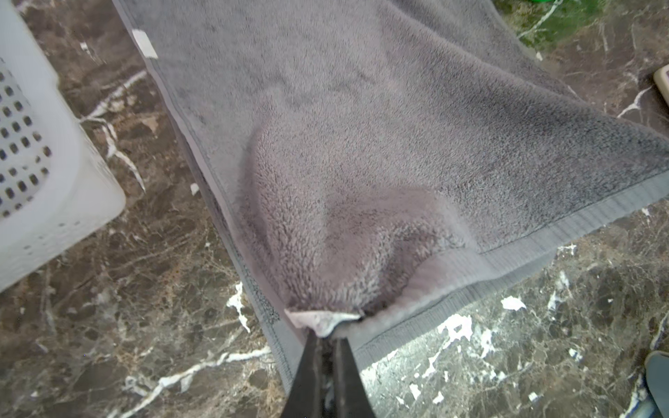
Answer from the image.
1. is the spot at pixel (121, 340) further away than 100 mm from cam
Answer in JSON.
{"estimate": true}
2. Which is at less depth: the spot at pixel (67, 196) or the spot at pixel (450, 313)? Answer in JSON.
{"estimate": "spot at pixel (67, 196)"}
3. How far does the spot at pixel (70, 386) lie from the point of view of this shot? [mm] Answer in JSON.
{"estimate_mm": 186}
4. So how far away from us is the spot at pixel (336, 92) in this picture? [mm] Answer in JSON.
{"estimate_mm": 203}
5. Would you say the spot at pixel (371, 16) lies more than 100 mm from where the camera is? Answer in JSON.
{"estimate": true}
